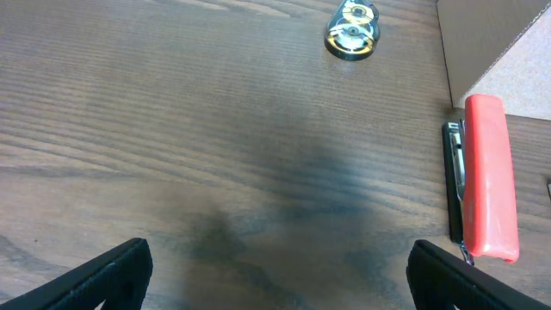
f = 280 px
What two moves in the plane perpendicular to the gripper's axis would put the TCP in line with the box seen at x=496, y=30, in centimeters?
14.5 centimeters to the right, then 6.6 centimeters up.
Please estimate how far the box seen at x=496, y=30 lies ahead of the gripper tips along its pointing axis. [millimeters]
130 millimeters.
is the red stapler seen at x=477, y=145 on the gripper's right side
Yes.
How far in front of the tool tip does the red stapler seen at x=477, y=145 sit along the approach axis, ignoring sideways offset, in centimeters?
8.0 centimeters.
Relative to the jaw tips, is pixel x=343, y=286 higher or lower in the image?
Lower.
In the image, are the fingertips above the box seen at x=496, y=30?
No.
